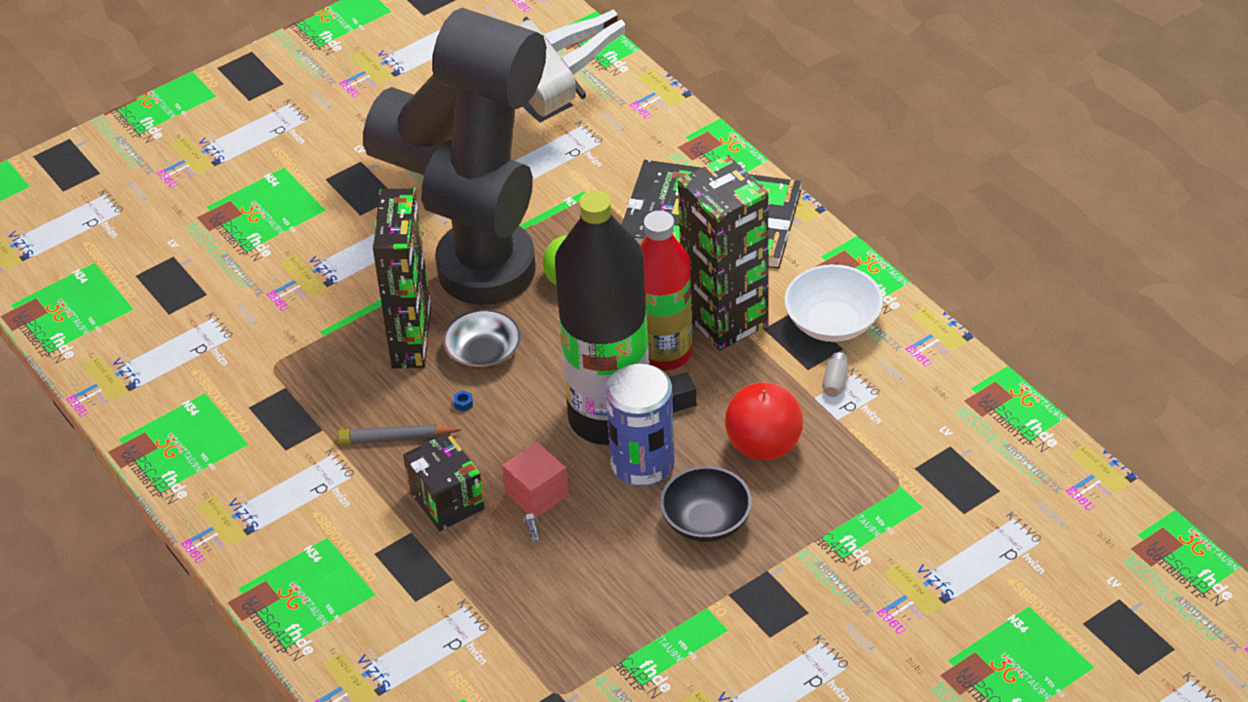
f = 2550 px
Does the camera see the block located at (682, 392) from a shorter distance than the spot at (709, 80)? Format: JSON

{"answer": true}

Does the can located at (641, 424) sit beyond the 18 ft mark from the camera? Format: JSON

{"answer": false}

Let me know the depth of the bowl located at (833, 302). (in feet) Format: JSON

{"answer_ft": 9.1}

How far apart are the spot at (687, 180) and the bowl located at (833, 302) in real space, point to point, in feet? Format: JSON

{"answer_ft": 0.8}

Report the point-to-point distance between the can located at (641, 424) and the block located at (682, 392). (in feet) Format: JSON

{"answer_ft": 0.4}

